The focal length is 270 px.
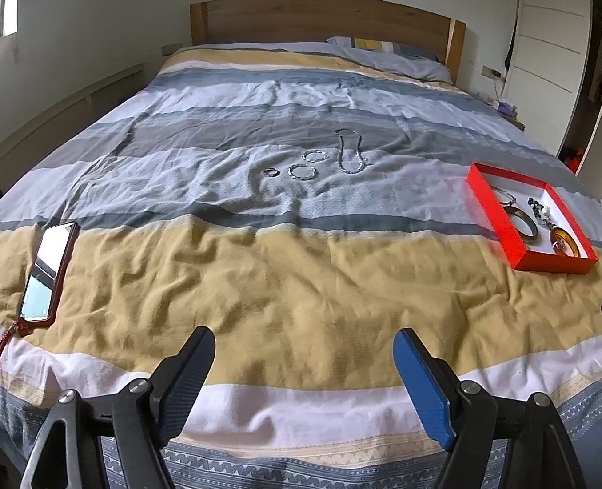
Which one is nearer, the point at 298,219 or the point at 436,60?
the point at 298,219

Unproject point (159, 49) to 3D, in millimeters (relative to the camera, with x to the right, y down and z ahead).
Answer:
(-1060, -1481, 1467)

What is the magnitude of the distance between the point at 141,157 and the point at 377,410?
51.6 centimetres

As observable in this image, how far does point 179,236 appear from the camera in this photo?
0.272 m

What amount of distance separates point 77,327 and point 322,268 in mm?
256

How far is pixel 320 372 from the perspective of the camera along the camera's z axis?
181 mm

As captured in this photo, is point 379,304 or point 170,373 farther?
point 379,304

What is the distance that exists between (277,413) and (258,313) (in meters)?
0.083

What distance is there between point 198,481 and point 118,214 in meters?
0.324

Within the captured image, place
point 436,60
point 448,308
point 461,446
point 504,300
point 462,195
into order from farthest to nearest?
point 436,60
point 462,195
point 504,300
point 448,308
point 461,446

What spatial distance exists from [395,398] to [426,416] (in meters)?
0.120

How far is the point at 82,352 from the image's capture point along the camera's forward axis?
0.569ft

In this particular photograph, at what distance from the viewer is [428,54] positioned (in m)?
1.341

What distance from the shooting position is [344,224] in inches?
12.08

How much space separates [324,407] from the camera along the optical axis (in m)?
0.165

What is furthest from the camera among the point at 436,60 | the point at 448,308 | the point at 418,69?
the point at 436,60

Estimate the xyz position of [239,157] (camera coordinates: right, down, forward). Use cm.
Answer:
(-9.7, -13.7, 41.0)

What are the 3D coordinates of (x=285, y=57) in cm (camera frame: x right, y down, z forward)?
(-8.2, -96.3, 117.2)

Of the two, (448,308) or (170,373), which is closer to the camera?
(170,373)

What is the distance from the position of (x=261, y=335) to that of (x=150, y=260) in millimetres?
151

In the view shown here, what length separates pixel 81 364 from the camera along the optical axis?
16.3cm

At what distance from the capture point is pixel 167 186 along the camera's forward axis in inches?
13.81

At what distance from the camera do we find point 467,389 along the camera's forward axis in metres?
0.065
